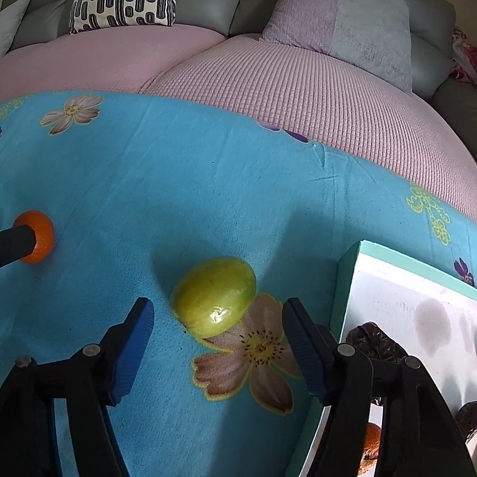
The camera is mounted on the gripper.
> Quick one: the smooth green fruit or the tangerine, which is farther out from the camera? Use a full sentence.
Comparing how far the tangerine and the smooth green fruit are from the camera, the farther is the tangerine.
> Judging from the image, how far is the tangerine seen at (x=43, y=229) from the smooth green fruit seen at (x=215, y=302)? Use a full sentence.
The estimated distance from the smooth green fruit to the tangerine is 12.7 cm.
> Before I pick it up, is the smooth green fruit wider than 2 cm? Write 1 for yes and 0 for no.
1
